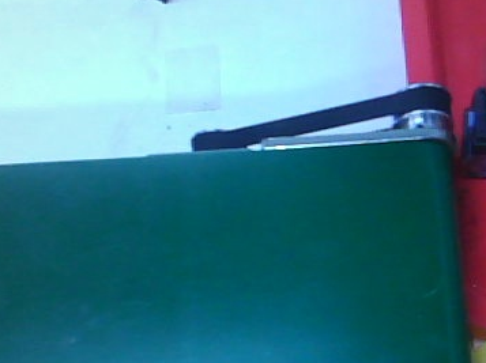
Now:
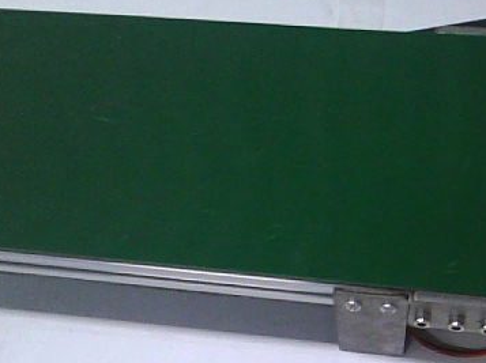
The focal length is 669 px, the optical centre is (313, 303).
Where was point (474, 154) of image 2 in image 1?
[326, 317]
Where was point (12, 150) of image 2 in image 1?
out of view
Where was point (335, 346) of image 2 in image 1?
out of view
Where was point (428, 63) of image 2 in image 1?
[259, 194]
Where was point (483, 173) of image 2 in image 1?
[339, 343]
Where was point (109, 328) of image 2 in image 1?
out of view
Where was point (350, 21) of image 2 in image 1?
[183, 89]
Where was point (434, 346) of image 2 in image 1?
out of view
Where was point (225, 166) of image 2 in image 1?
out of view
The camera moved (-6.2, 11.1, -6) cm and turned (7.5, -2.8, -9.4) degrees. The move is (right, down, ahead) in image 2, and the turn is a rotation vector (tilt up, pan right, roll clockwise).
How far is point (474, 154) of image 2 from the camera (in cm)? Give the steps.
In image 1: (326, 317)
Lens distortion: small
With the camera's turn undone = (326, 317) rotated by (-7.5, 2.8, 9.4) degrees = (349, 410)
Parallax in y = 410 - 154 = 256 px
Pixels from centre = 410 - 303 = 107 px
Depth = (focal length * move down - pixels from centre * move ahead) / parallax = (669 * 11.1 - 107 * (-6)) / 256 = (7425.9 - (-642)) / 256 = 8067.9 / 256 = 31.5 cm
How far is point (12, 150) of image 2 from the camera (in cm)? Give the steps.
In image 1: out of view, so can't triangulate
Depth by eye: about 33.5 cm
